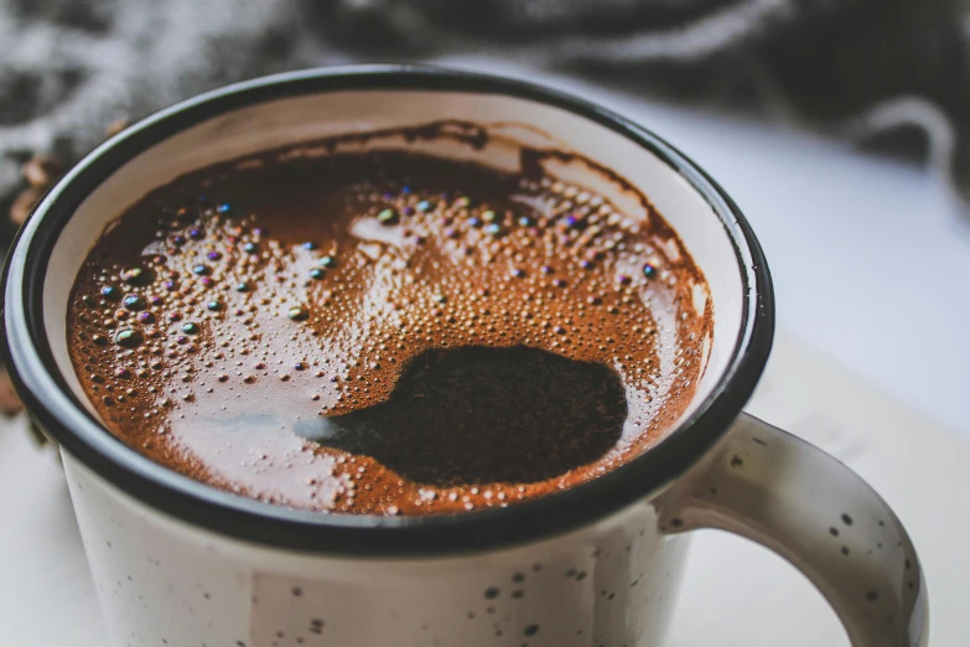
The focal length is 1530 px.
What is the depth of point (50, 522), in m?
0.206
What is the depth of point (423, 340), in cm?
17.2
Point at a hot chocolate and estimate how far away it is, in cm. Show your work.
Position in the image: (384, 330)
Edge pixels: (72, 325), (701, 335)
Apparent span = √((701 - 72)² + (335 - 325)²) = 629 px
True span ≈ 7.1 cm
Distance from the camera = focal length × true span / apparent span = 1530 × 7.1 / 629 = 17.3 cm
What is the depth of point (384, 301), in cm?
17.8
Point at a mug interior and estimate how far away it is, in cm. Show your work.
Position in the image: (415, 113)
Edge pixels: (113, 172), (707, 197)
Apparent span = √((707 - 113)² + (197 - 172)²) = 595 px
True span ≈ 7.3 cm
Distance from the camera = focal length × true span / apparent span = 1530 × 7.3 / 595 = 18.8 cm
